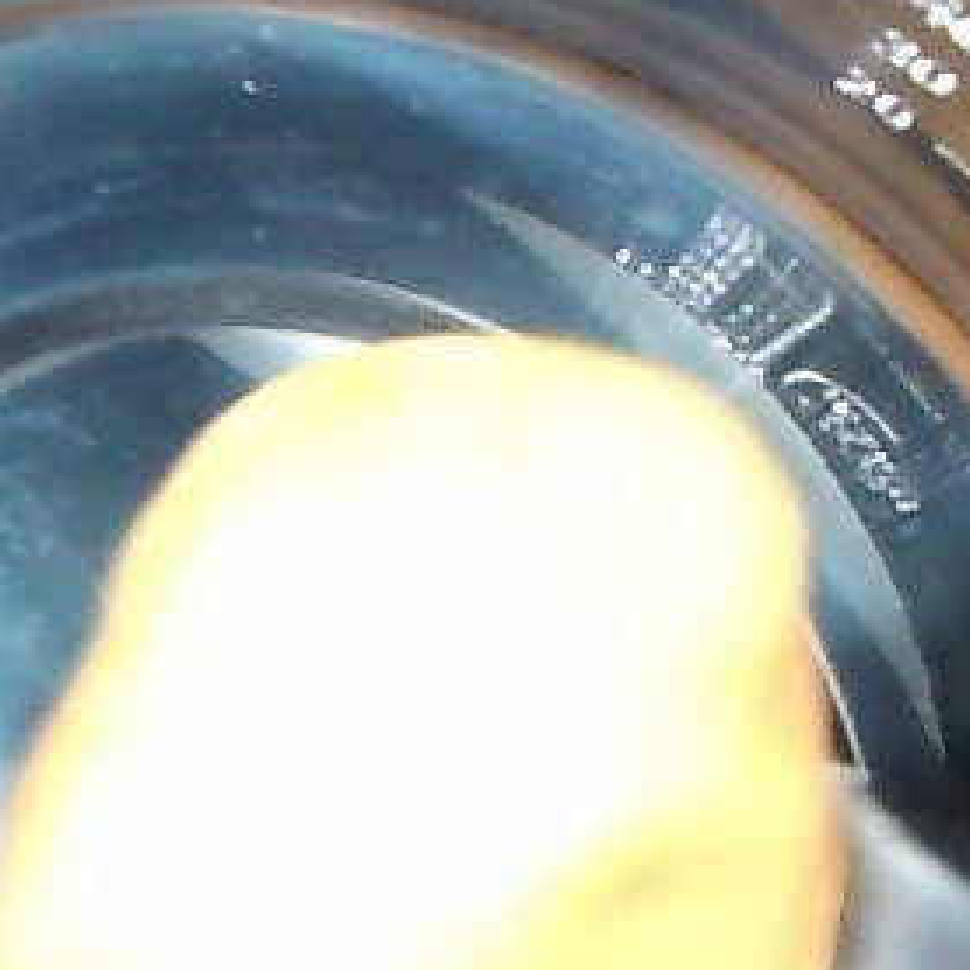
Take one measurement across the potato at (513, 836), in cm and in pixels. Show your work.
Actual span ≈ 6.1 cm
Opposite edges: (1, 836), (849, 836)
Apparent span = 849 − 1 = 848 px
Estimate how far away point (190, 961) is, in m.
0.099
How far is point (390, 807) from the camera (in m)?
0.099
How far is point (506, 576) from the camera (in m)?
0.101
